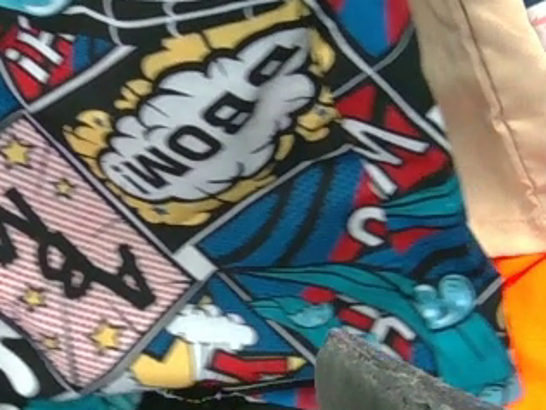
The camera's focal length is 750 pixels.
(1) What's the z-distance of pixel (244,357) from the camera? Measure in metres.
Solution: 0.427 m
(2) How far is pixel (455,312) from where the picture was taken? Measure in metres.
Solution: 0.409 m
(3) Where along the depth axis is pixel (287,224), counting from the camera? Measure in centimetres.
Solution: 40.8 cm
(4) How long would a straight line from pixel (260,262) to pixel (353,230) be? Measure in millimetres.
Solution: 57 mm
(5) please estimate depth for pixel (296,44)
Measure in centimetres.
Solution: 32.7 cm
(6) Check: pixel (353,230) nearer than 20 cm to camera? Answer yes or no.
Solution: no
